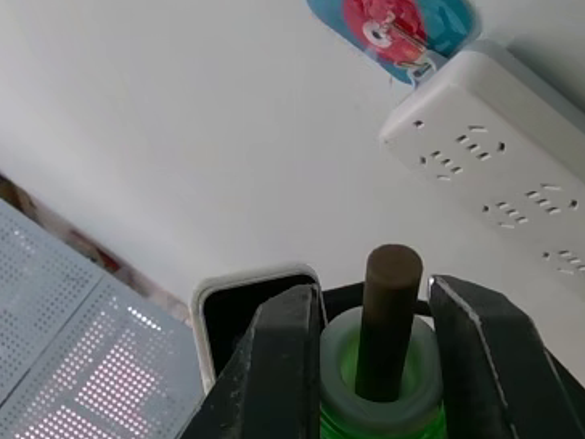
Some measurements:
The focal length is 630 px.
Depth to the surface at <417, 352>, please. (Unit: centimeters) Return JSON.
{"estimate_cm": 9.4}
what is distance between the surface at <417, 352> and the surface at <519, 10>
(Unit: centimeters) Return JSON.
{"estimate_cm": 19.2}
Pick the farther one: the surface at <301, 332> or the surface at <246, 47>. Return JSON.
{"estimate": "surface at <246, 47>"}
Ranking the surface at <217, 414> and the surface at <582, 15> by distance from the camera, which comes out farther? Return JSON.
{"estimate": "surface at <582, 15>"}
